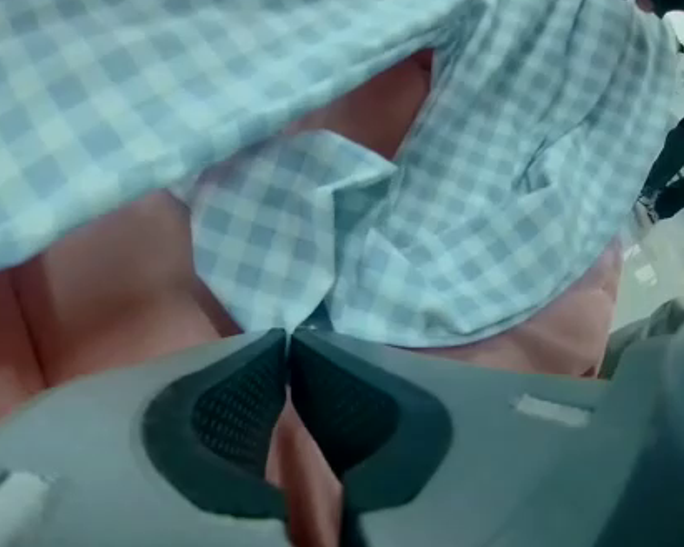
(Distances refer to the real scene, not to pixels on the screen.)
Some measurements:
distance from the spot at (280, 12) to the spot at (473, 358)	210mm
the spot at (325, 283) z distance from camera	126mm
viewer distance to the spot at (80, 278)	85mm
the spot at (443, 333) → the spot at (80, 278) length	189mm
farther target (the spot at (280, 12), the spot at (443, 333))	the spot at (443, 333)
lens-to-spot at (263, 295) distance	120mm
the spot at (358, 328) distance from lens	141mm
